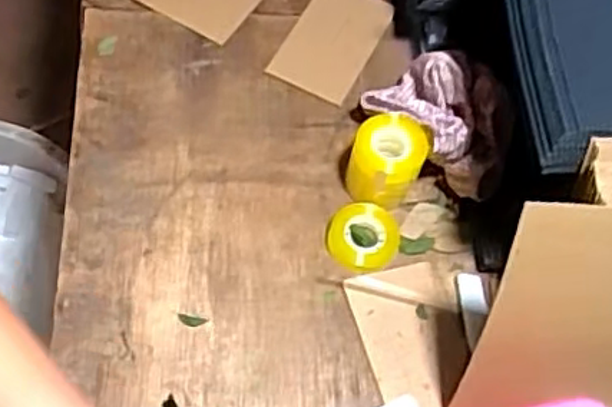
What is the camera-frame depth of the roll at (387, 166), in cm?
68.3
